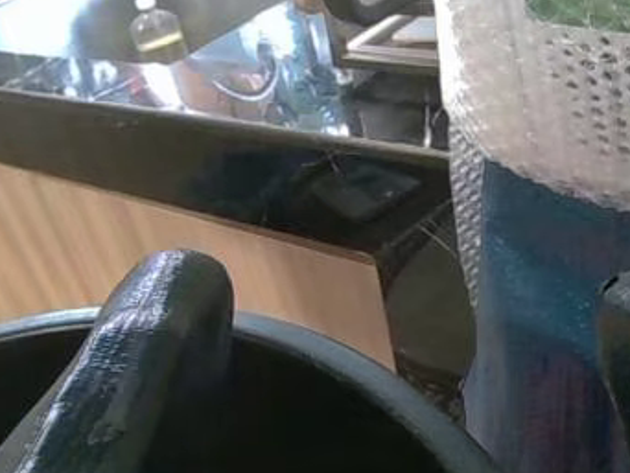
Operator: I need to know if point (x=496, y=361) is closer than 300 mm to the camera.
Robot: no
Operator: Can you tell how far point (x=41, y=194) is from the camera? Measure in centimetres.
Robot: 83.7 cm
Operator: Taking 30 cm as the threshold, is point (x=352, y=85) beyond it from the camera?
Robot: yes
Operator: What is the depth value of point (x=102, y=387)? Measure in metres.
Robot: 0.069 m
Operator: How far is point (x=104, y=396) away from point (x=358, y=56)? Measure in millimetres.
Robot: 519 mm
